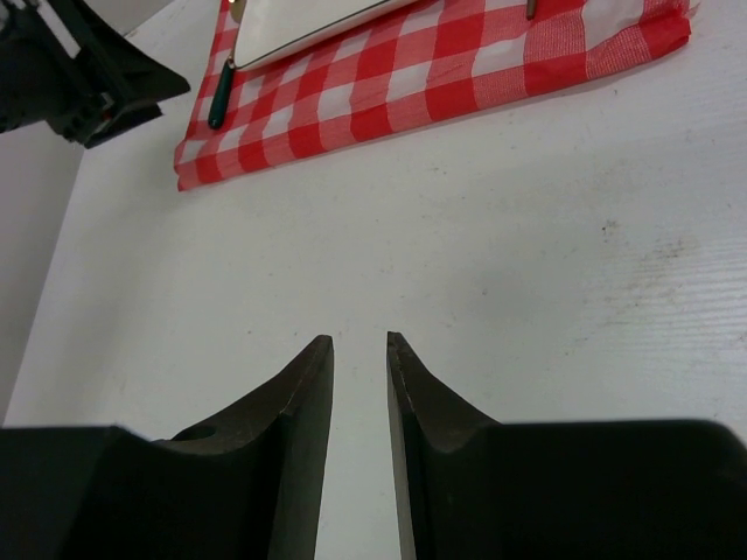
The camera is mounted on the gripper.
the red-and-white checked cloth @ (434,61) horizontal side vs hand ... right
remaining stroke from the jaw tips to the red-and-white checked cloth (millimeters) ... 228
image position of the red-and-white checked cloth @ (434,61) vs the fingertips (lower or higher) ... higher
